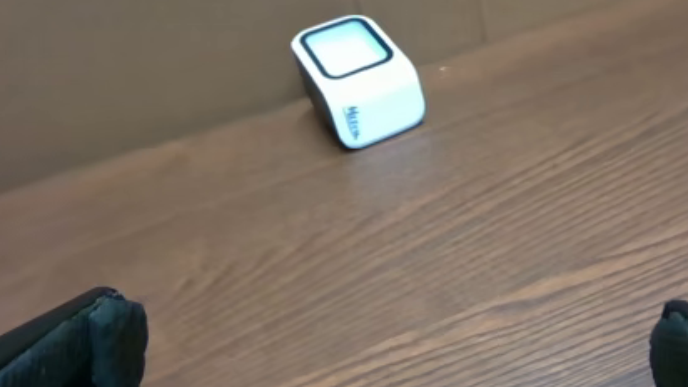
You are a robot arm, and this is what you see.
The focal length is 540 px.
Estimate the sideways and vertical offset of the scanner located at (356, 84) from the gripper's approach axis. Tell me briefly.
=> Shift 1.4 in to the left and 4.1 in down.
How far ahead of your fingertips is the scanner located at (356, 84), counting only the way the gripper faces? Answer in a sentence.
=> Measured along the approach axis, the fingertips are short of the scanner located at (356, 84) by 15.2 in.
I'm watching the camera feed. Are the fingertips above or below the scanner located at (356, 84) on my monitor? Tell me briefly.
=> In the photo, the fingertips are below the scanner located at (356, 84).
